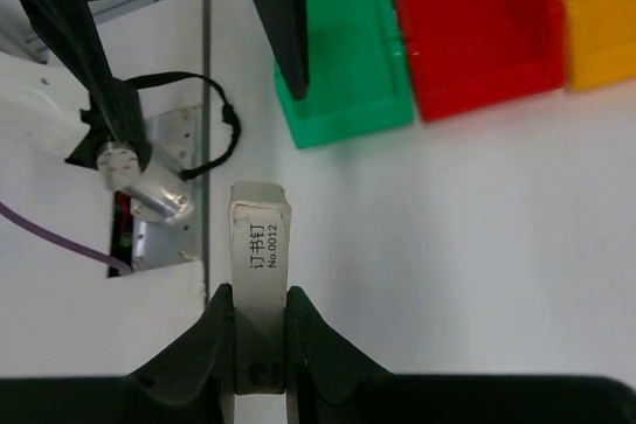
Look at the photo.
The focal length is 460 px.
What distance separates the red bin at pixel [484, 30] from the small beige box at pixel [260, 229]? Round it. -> 18 inches.
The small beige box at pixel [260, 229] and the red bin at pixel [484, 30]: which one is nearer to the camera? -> The small beige box.
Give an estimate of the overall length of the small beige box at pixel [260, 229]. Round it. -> 2 inches.
